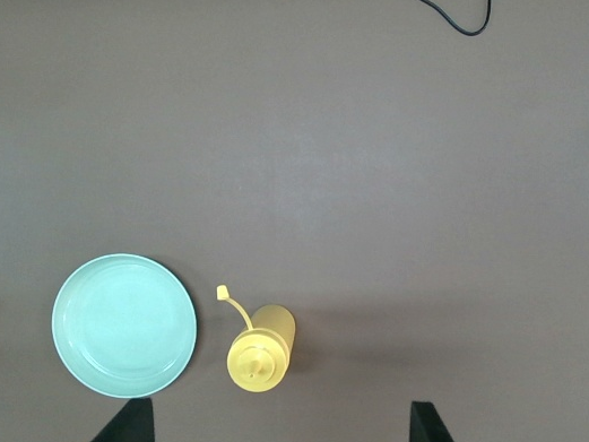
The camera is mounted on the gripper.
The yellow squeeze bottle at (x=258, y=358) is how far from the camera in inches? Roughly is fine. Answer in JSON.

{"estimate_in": 17}

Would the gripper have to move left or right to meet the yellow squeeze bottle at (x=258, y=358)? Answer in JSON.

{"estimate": "left"}

